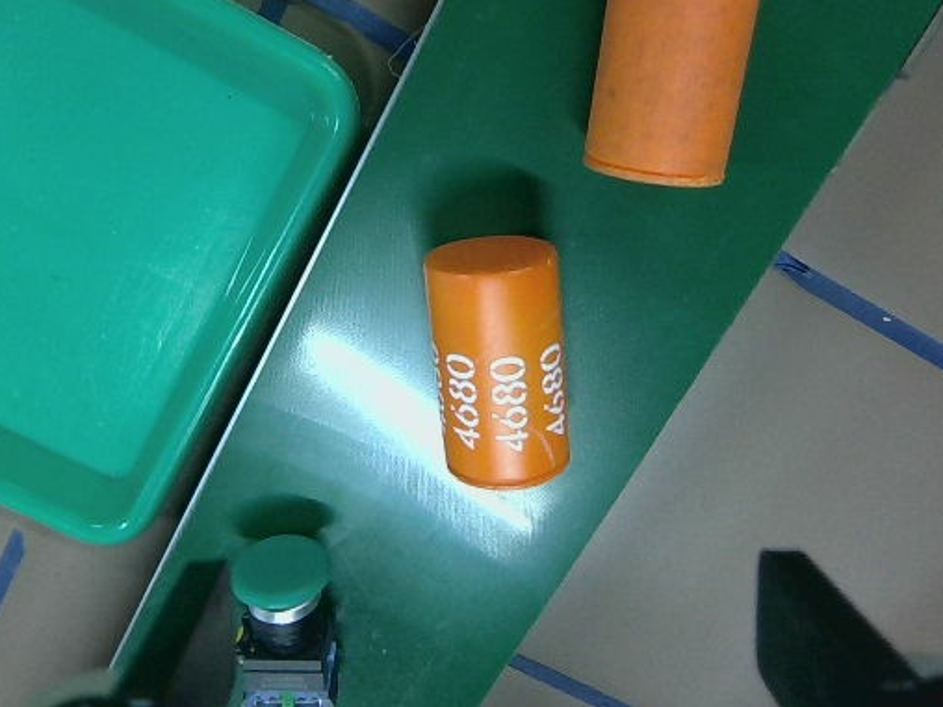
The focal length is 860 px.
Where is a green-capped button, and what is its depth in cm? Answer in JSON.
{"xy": [283, 570], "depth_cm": 33.9}
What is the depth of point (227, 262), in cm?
38.6
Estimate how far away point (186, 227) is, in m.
0.381
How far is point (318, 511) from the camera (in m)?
0.347
